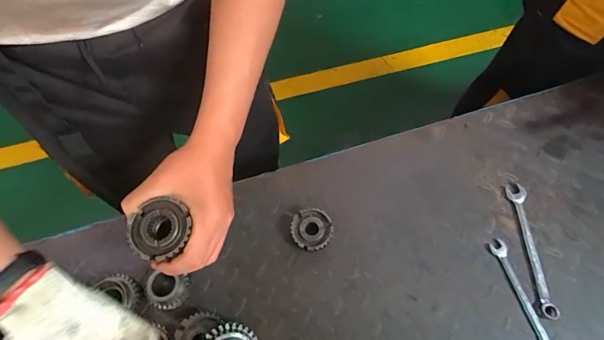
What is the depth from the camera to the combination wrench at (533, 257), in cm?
48.4
